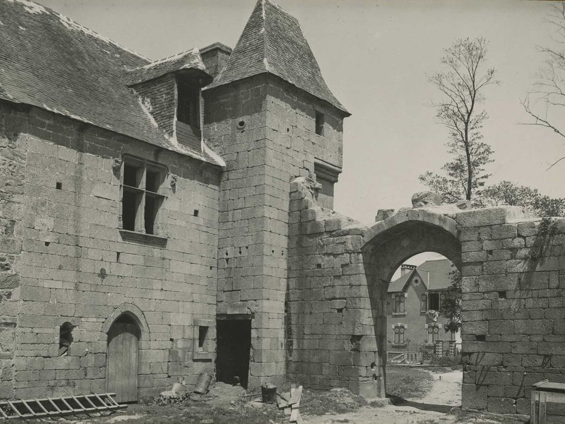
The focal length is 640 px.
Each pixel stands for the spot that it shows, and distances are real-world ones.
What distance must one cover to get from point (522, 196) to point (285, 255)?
12474 millimetres

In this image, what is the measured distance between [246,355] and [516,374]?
6774mm

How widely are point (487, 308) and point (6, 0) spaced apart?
1270cm

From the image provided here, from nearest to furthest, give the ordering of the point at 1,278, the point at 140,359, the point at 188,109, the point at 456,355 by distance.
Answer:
1. the point at 1,278
2. the point at 140,359
3. the point at 188,109
4. the point at 456,355

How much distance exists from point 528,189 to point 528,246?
13.0m

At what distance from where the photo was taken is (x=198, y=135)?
54.4ft

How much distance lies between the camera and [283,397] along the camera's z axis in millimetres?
13767

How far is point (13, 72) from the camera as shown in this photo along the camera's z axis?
12.8m

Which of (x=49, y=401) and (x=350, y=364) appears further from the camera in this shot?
(x=350, y=364)

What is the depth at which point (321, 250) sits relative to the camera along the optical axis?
1571 centimetres

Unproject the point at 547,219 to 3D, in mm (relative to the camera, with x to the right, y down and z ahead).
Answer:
(5078, 145, 12234)

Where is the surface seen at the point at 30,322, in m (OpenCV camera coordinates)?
(-4.56, 2.00, 11.71)

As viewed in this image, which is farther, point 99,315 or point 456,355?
point 456,355

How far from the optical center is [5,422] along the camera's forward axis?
1032 cm

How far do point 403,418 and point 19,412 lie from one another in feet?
23.0

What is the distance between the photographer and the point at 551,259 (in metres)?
12.2

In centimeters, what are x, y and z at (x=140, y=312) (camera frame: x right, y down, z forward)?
(-303, 214, 1379)

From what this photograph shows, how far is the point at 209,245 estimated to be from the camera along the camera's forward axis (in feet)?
52.2

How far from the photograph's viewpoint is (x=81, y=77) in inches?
583

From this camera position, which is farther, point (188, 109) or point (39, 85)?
point (188, 109)

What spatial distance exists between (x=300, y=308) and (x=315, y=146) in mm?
4493

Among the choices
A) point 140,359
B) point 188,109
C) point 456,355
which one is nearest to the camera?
point 140,359

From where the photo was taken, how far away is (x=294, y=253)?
16154mm
